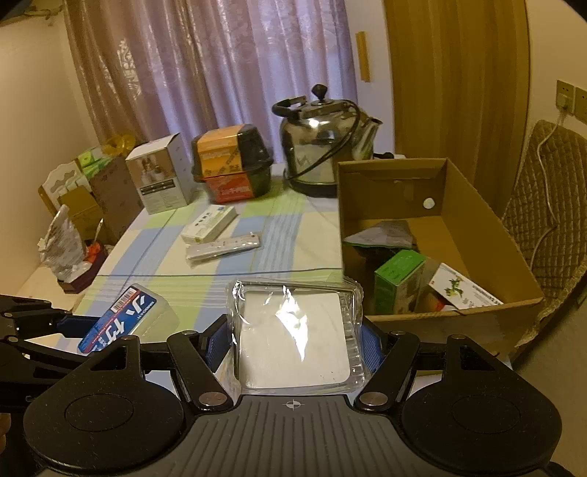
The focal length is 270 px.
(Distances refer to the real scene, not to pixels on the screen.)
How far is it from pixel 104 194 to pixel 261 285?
1.379m

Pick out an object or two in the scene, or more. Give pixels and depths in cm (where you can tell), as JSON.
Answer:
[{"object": "white printed box", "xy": [464, 290], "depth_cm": 29.8}, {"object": "floss pick box", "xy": [121, 317], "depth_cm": 17.4}, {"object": "green carton", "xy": [398, 279], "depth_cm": 25.6}, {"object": "table", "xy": [294, 242], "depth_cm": 51.6}, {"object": "grey bag", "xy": [382, 235], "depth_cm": 32.1}, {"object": "clear plastic pack", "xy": [295, 332]}]

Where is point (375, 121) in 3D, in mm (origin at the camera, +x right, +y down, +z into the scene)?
(158, -251, 460)

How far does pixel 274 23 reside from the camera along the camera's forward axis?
1.091m

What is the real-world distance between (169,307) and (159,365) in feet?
0.379

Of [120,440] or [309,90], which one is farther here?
[309,90]

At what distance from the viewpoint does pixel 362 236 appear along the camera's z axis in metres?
0.326

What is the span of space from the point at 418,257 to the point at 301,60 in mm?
1435

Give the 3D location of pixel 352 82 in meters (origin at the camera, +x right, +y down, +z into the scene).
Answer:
(0.332, -0.953, 1.281)

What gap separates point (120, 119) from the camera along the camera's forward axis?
1.481 meters

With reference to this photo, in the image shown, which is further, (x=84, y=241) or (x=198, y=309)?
(x=84, y=241)

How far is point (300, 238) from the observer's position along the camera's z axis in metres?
0.524

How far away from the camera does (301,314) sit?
0.418 ft

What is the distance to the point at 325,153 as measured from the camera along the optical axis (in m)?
0.551

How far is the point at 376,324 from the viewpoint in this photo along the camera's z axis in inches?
8.44

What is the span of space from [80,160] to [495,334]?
1861mm

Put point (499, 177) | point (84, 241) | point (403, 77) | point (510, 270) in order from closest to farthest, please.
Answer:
point (510, 270) < point (403, 77) < point (499, 177) < point (84, 241)

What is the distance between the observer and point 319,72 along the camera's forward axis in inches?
49.91
